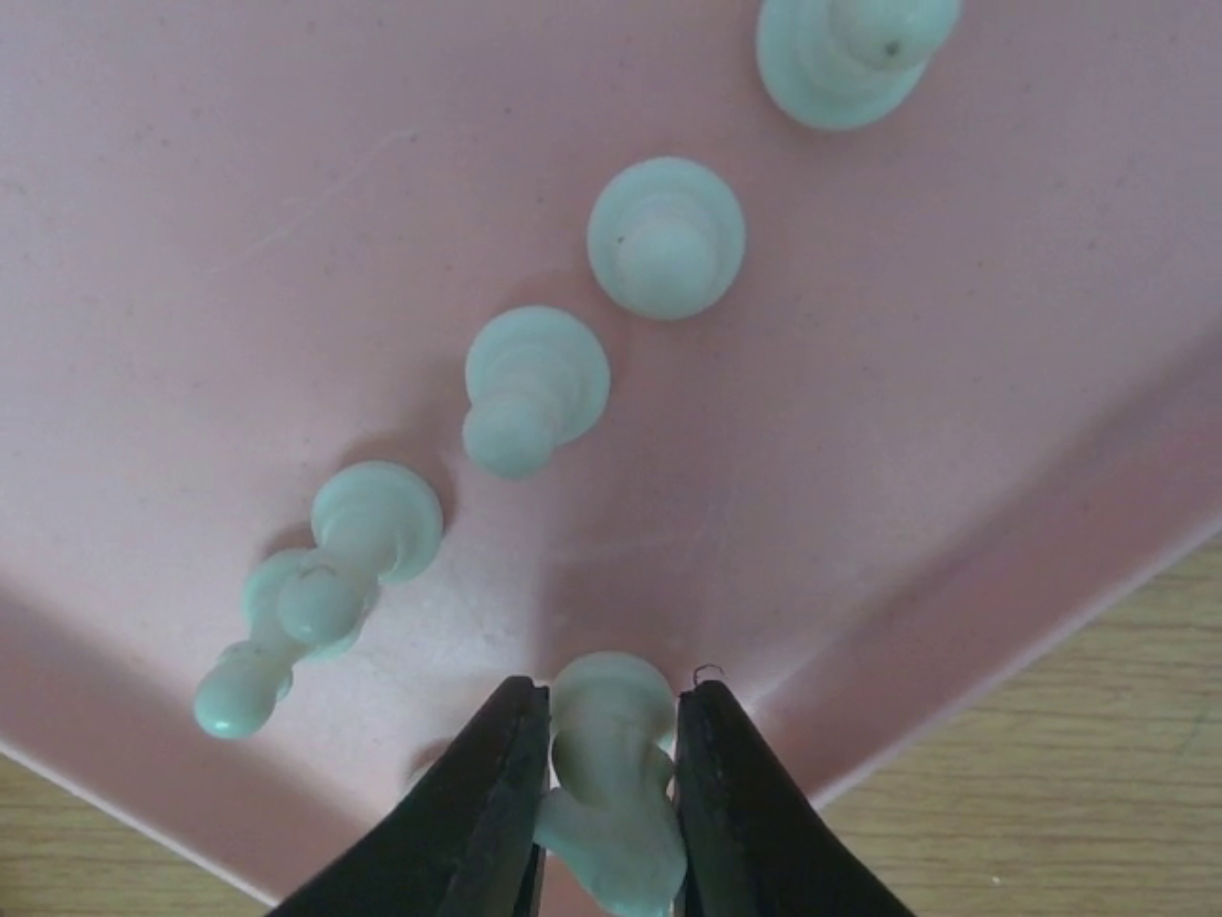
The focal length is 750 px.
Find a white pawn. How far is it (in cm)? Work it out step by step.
Location: (537, 363)
Edges: (468, 389), (608, 396)
Span in the image = √((608 - 468)² + (396 - 389)²) = 140 px
True span ≈ 1.5 cm
Distance = focal length · true span / span in the image = 750 · 1.5 / 140 = 8.0 cm
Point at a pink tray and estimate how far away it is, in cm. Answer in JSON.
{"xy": [867, 482], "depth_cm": 8.9}
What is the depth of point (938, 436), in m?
0.086
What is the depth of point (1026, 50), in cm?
7.0
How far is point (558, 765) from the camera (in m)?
0.089
